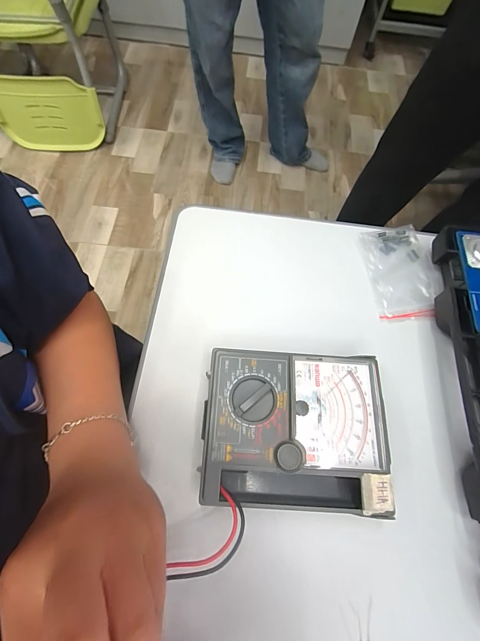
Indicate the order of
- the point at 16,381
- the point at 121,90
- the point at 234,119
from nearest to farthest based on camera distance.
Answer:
the point at 16,381
the point at 234,119
the point at 121,90

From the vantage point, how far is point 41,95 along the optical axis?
1.066 metres

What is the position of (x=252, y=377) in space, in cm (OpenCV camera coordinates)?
(1.0, 4.9, 26.0)

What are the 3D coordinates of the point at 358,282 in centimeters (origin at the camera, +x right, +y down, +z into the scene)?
(13.1, -4.1, 33.4)

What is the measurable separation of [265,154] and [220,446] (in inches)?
48.98

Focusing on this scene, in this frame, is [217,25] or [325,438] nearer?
[325,438]

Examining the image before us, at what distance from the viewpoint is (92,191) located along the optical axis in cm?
119.8

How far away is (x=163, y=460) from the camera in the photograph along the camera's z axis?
0.262 meters

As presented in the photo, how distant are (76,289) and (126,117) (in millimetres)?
1415

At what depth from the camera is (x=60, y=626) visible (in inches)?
4.00

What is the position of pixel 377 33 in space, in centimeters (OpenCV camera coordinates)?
(60.5, -125.4, 132.4)

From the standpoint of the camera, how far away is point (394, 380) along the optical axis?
30.1 centimetres

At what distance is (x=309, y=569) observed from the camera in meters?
0.235

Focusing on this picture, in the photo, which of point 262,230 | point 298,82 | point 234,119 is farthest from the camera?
point 234,119

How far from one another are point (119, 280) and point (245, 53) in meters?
1.236

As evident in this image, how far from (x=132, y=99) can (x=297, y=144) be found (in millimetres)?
802

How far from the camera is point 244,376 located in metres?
0.260

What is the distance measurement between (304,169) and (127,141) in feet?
2.381

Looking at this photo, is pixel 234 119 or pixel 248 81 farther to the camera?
pixel 248 81

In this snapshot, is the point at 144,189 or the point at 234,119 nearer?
the point at 234,119

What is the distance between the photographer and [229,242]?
14.21 inches

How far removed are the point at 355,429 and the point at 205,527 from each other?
14.6 centimetres

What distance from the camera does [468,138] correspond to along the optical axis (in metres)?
0.519
